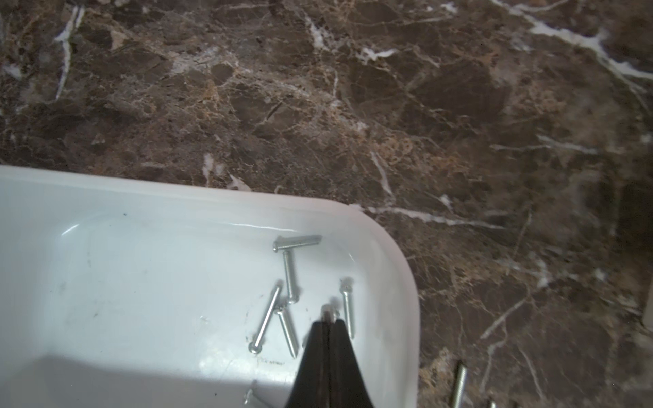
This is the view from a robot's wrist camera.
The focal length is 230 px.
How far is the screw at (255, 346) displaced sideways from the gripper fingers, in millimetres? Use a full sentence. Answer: The sideways correction needed to align the end effector with the screw at (255, 346) is 49 millimetres left.
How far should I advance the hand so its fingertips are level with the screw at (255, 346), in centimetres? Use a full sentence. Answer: Along the gripper's pointing direction, the screw at (255, 346) lies ahead of the fingertips by 3.9 centimetres.
